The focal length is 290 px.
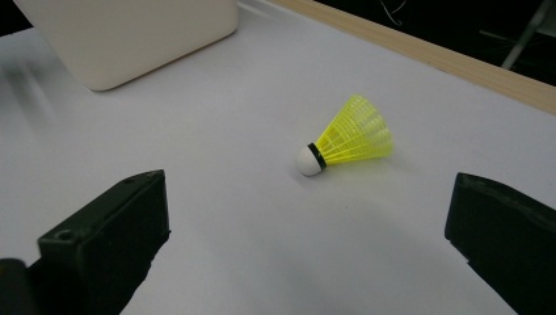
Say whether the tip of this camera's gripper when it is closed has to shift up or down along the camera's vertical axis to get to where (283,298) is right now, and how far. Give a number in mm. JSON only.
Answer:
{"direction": "down", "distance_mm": 91}

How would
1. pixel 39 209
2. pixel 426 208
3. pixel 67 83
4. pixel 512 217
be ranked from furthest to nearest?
pixel 67 83 → pixel 39 209 → pixel 426 208 → pixel 512 217

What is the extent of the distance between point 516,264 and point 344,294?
151mm

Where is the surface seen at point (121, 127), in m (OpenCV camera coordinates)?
(-0.177, -0.033, 0.322)

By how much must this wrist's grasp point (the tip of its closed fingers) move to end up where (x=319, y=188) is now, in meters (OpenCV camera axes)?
(0.028, 0.021, 0.142)

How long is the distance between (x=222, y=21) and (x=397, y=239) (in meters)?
0.368

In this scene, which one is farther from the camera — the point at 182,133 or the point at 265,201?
the point at 182,133

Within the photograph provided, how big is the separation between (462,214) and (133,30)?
38.0cm

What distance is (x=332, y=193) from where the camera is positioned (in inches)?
9.81

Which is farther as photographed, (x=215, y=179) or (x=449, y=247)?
(x=215, y=179)

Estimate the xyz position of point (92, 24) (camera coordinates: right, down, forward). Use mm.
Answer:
(-200, -144, 305)

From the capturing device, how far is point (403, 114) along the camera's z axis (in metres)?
0.311

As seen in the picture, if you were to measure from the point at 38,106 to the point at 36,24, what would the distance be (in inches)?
4.35

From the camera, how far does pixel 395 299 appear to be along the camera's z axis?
19.1 cm

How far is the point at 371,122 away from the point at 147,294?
0.216 meters

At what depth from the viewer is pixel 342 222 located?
230 millimetres

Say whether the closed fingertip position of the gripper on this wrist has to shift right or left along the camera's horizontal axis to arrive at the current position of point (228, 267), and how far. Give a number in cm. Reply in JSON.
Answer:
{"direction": "left", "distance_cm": 4.5}

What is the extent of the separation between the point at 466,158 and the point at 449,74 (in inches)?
5.58

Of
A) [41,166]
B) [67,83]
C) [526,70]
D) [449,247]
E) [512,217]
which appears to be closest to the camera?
[512,217]

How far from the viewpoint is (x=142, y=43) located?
1.154 ft

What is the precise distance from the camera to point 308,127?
305 millimetres

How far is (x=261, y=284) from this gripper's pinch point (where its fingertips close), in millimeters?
126

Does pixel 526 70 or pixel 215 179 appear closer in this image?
pixel 215 179

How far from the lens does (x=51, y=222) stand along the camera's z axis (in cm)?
24.9

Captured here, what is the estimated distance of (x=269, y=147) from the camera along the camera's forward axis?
28.9 cm

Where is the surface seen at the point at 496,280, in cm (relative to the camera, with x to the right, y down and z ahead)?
(5.2, 2.9, 6.8)

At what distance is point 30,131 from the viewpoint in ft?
1.067
